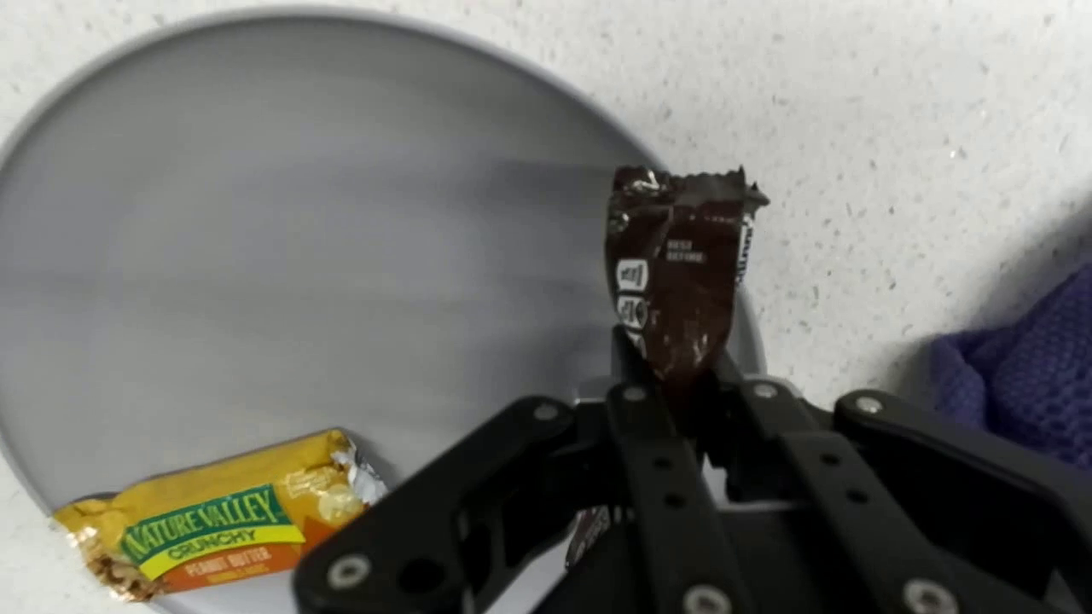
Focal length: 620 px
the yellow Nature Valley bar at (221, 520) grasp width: 4.3 centimeters
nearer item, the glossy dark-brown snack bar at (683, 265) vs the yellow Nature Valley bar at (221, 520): the glossy dark-brown snack bar
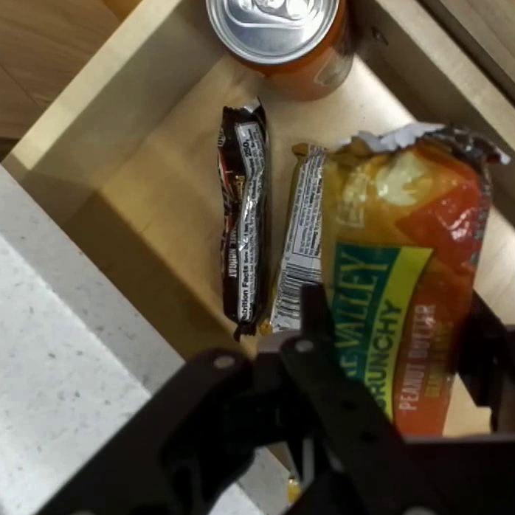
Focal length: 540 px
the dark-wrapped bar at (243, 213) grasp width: 2.7 centimeters
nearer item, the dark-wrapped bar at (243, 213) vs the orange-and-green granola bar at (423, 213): the orange-and-green granola bar
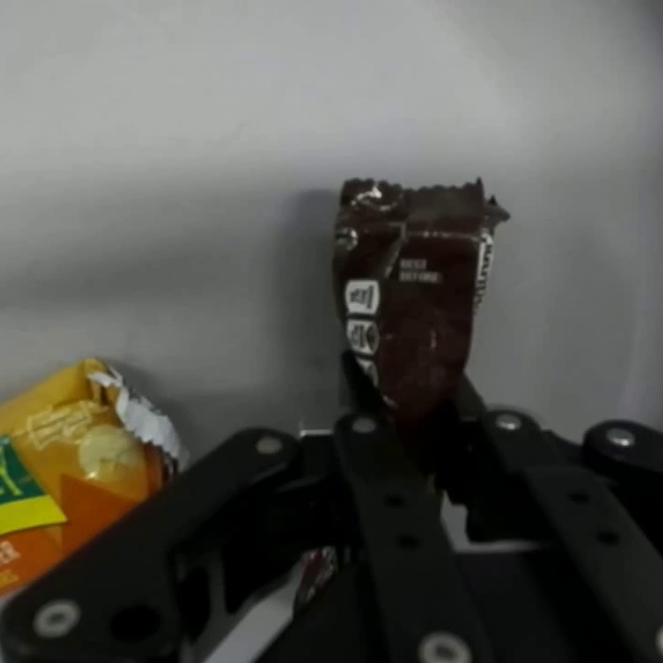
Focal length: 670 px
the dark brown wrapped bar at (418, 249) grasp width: 2.8 centimeters
